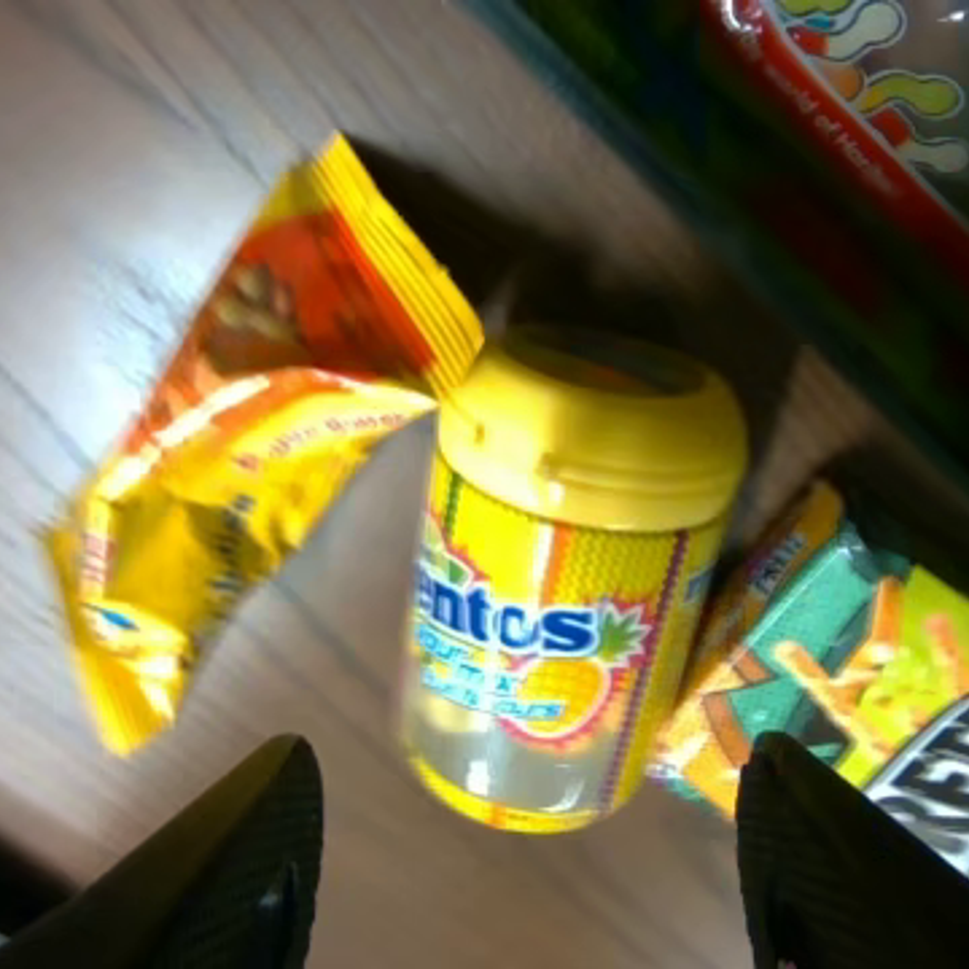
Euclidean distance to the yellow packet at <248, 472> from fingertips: 9.7 centimeters.
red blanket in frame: No.
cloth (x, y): Can't see any cloth.
